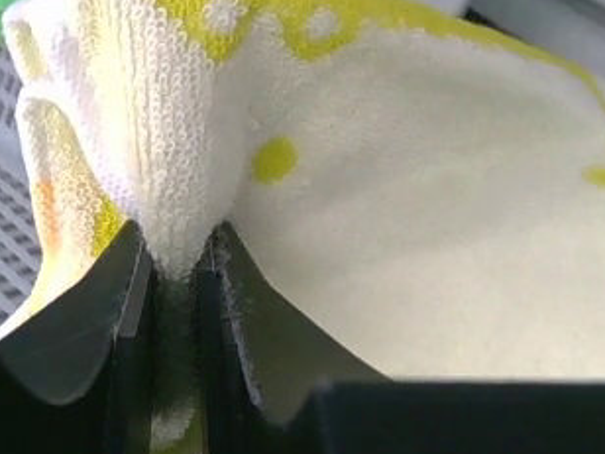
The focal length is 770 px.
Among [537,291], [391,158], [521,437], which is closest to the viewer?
[521,437]

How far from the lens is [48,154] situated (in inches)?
5.27

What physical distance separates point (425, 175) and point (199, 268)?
5.9 centimetres

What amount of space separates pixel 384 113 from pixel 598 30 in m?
0.170

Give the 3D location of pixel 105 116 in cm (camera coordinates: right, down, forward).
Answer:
(-3.3, -1.8, 12.4)

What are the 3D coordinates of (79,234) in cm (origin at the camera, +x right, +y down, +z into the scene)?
(-4.0, 0.1, 13.5)

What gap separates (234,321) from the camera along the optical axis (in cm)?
9.5

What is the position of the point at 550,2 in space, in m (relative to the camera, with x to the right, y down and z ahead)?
(0.091, -0.084, 0.293)

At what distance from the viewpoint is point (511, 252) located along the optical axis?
17.6cm

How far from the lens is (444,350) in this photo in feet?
0.574

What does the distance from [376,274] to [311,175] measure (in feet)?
0.096

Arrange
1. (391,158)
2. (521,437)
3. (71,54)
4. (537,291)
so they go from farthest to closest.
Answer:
(537,291) → (391,158) → (71,54) → (521,437)

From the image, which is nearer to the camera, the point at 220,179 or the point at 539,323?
the point at 220,179

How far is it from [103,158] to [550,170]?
3.94 inches

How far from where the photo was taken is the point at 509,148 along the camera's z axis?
17.1 cm

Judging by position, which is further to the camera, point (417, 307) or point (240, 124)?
point (417, 307)

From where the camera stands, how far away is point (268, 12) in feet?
0.420

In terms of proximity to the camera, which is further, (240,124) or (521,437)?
(240,124)

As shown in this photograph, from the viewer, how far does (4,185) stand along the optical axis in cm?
35.1

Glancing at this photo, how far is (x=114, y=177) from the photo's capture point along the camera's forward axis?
0.415 feet

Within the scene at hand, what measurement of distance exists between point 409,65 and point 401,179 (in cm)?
2.6

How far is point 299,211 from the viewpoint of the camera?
15.3 centimetres
